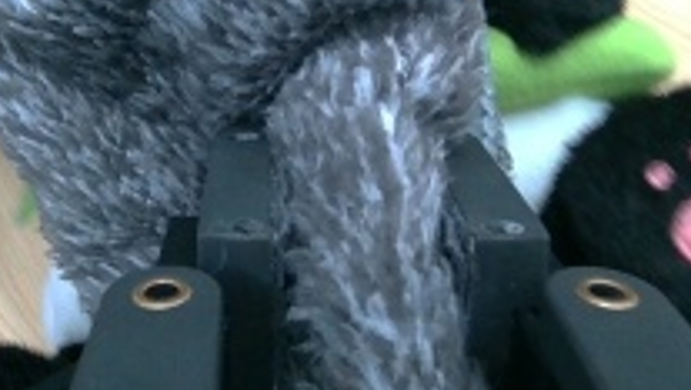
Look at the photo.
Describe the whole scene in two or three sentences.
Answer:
A dark gripper has part of a grey, furry item between its two jaws. Around it are other soft-looking things, including a fuzzy black one with pink spots and something green. A light-brown surface shows at the edges.
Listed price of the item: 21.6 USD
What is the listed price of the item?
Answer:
21.6 USD
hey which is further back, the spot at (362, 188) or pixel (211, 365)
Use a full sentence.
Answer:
From the camera's viewpoint, the farther of the spot at (362, 188) and pixel (211, 365) is the spot at (362, 188).
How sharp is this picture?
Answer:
Rather soft and slightly blurry
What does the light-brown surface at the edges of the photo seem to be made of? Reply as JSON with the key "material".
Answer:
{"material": "wood or a wood-look finish"}
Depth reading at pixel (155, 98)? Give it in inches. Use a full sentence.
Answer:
Pixel (155, 98) sits 4.4 inches from the camera.
